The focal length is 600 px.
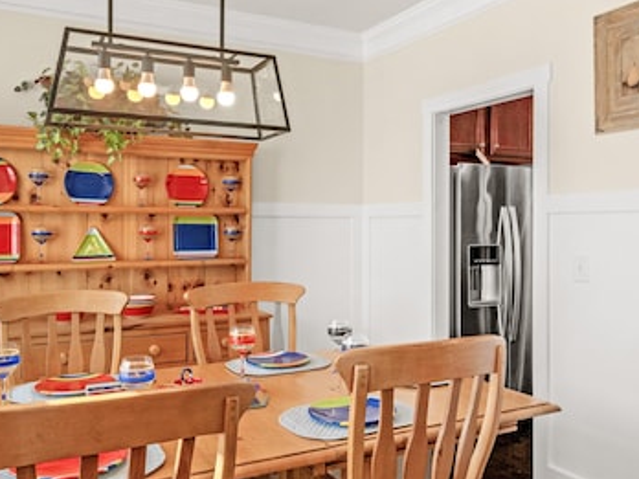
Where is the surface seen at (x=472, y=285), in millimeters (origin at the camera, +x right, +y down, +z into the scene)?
(964, 293, 3970)

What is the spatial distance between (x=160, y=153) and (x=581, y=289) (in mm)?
2180

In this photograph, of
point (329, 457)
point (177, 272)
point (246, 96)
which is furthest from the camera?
point (177, 272)

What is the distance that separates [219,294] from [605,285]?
5.41 feet

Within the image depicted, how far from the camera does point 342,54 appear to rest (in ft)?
13.1

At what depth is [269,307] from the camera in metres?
3.72

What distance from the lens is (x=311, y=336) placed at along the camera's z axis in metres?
3.90

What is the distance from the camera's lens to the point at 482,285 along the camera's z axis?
4026 millimetres

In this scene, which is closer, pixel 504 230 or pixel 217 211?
pixel 217 211

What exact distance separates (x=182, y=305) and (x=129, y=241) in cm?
48

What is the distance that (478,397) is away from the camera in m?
1.49

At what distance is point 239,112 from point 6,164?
1.47 m

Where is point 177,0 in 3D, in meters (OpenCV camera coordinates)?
(-0.83, -1.38, 3.36)

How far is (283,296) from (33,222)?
1401mm

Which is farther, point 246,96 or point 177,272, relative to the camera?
point 177,272

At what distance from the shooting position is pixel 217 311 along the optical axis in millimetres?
3214

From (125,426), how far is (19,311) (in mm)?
1465

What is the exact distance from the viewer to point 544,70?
293cm

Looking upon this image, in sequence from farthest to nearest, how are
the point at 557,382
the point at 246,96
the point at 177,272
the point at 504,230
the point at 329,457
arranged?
1. the point at 504,230
2. the point at 177,272
3. the point at 557,382
4. the point at 246,96
5. the point at 329,457

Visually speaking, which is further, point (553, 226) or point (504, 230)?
point (504, 230)

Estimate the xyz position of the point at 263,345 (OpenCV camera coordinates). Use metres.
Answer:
(-0.29, 0.54, 2.99)

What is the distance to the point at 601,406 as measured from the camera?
272cm

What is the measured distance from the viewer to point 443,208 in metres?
3.62
